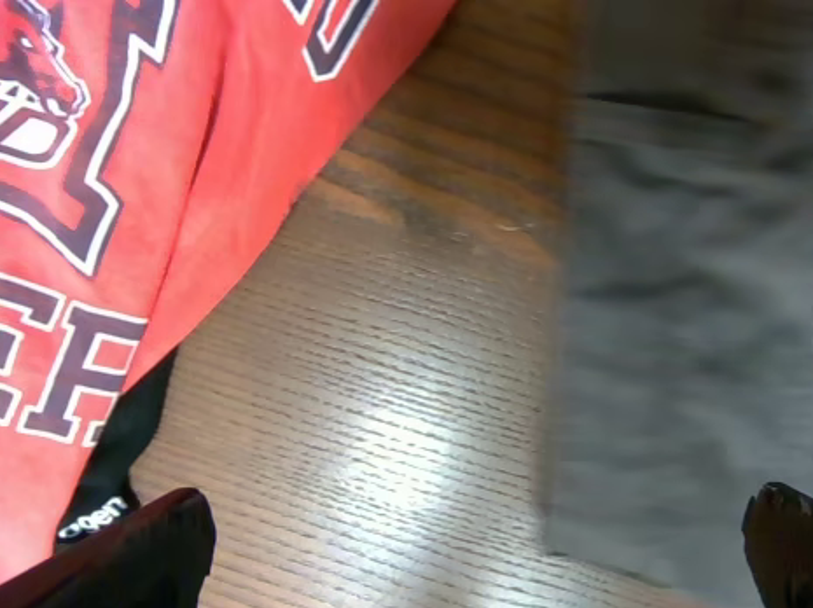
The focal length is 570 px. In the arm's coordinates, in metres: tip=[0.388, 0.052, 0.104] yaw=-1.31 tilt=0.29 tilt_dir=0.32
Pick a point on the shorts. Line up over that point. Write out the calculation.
Shorts: pixel (791, 262)
Going straight down, the gripper lands at: (483, 357)
Error right in the image ≈ 0.108 m
Error up in the image ≈ 0.035 m
Image right, in the arm's axes = (cos(yaw), sin(yaw)) = (cos(-1.31), sin(-1.31)) = (0.258, -0.966)
Image up, in the arm's axes = (-sin(yaw), cos(yaw)) = (0.966, 0.258)
Move = error right × image right + error up × image up = 0.108 × (0.258, -0.966) + 0.035 × (0.966, 0.258) = (0.062, -0.095) m
New position = tip + move = (0.388, 0.052) + (0.062, -0.095) = (0.450, -0.043) m
Distance to move = √(0.062² + (-0.095)²) = 0.113 m
Lined up before the move (within 0.02 m)? 0.113 ≥ 0.02, so no
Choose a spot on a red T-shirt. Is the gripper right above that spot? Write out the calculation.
Red T-shirt: pixel (76, 210)
Going straight down, the gripper lands at: (483, 357)
Error right in the image ≈ -0.135 m
Error up in the image ≈ 0.052 m
Image right, in the arm's axes = (cos(yaw), sin(yaw)) = (cos(-1.31), sin(-1.31)) = (0.258, -0.966)
Image up, in the arm's axes = (-sin(yaw), cos(yaw)) = (0.966, 0.258)
Move = error right × image right + error up × image up = -0.135 × (0.258, -0.966) + 0.052 × (0.966, 0.258) = (0.015, 0.144) m
New position = tip + move = (0.388, 0.052) + (0.015, 0.144) = (0.403, 0.196) m
Distance to move = √(0.015² + 0.144²) = 0.145 m
Lined up (within 0.02 m)? 0.145 ≥ 0.02, so no
